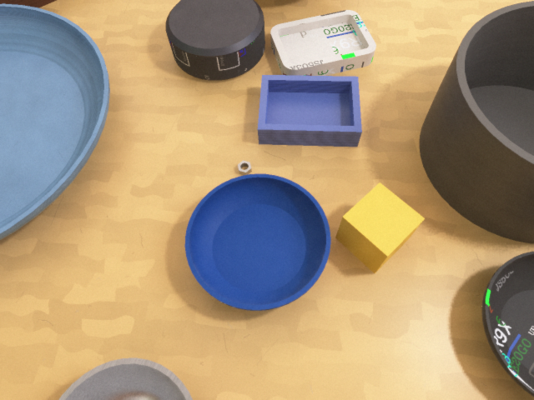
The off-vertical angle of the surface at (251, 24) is 89 deg.
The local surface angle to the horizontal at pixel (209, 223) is 43 deg.
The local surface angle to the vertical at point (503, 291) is 55 deg.
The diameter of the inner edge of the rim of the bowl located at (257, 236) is 9 cm.
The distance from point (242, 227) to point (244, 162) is 5 cm.
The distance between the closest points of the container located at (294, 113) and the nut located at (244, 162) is 2 cm.
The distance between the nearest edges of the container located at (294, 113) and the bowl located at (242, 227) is 4 cm.
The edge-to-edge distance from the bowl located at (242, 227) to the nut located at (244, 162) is 2 cm.
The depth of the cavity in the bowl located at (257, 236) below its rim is 2 cm.
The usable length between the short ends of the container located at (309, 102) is 7 cm.
